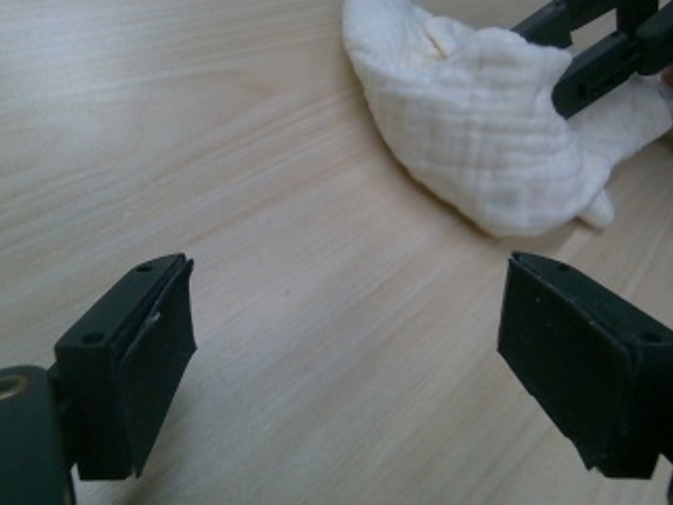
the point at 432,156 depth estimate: 18.4 centimeters.
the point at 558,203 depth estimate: 18.6 centimeters.
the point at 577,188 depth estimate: 19.2 centimeters.
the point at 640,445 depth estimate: 7.1 centimeters.
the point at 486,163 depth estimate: 18.0 centimeters.
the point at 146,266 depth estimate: 8.7 centimeters.
